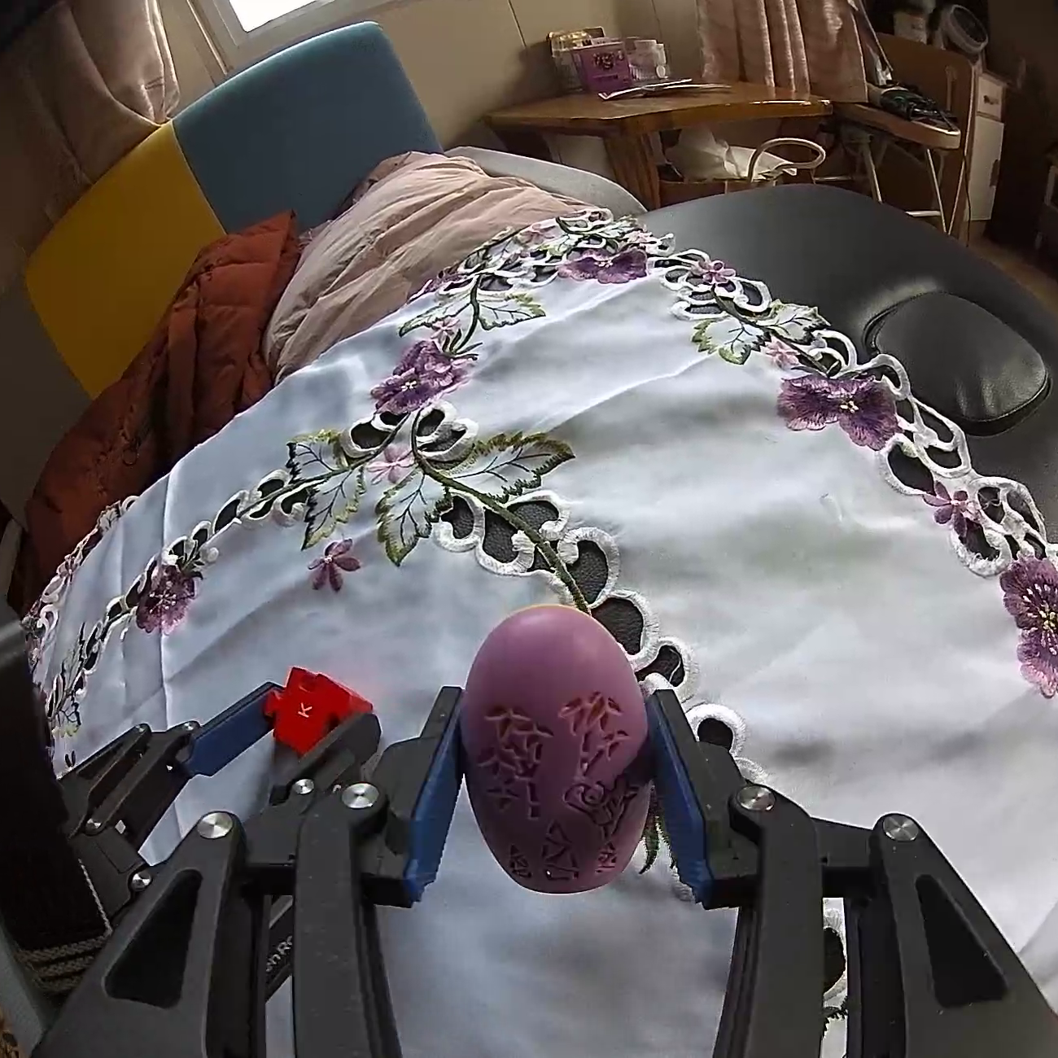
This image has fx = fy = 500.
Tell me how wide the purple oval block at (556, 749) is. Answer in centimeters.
4.1 cm.
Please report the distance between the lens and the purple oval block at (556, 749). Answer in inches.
3.9 in.
